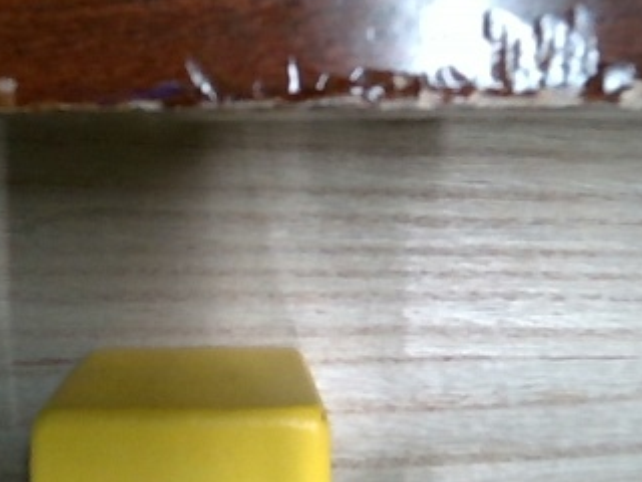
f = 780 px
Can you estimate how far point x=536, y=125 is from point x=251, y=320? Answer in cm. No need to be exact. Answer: 8 cm.
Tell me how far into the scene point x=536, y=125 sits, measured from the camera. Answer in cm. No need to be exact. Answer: 18 cm.
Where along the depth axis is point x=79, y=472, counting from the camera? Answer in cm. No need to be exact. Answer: 12 cm.
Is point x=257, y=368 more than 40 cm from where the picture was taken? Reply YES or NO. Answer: NO.
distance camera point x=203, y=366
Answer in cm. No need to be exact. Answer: 16 cm.
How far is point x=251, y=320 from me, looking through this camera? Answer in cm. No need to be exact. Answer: 18 cm.
